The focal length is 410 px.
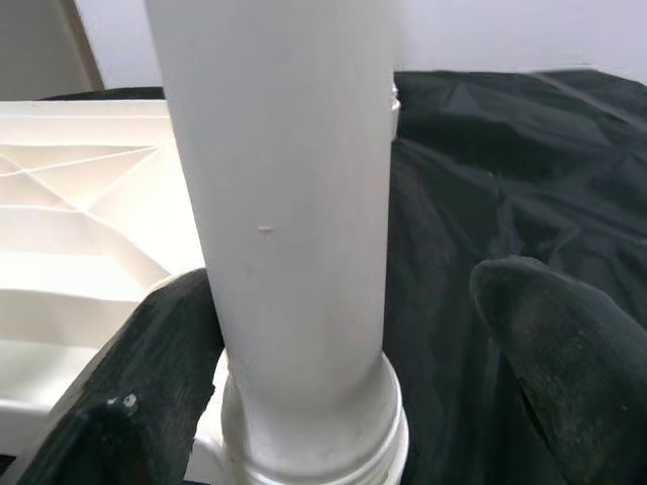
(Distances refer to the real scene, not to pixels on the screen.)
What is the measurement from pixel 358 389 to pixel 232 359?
0.027 meters

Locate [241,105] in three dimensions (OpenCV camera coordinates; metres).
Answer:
(-0.011, -0.018, 0.057)

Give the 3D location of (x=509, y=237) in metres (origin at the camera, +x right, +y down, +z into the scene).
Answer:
(0.106, 0.000, 0.234)

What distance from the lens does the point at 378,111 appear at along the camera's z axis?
0.063 metres

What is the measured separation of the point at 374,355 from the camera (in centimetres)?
8.6

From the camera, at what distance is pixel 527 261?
0.290 ft

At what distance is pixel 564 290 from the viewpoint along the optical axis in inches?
2.91

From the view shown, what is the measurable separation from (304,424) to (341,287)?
0.110 ft

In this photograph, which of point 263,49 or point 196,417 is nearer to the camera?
point 263,49

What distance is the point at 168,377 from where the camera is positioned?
0.064 meters

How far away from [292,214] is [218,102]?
19 millimetres

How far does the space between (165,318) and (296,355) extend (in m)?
0.024

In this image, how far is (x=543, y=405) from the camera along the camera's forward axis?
74 millimetres

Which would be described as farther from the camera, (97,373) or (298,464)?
(298,464)

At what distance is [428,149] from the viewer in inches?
14.02

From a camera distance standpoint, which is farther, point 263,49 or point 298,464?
point 298,464

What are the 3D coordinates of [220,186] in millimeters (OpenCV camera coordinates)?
(-16, -8, 63)

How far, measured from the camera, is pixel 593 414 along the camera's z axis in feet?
0.206

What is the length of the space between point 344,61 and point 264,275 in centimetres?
3.5

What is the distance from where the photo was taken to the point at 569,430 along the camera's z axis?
0.068 m
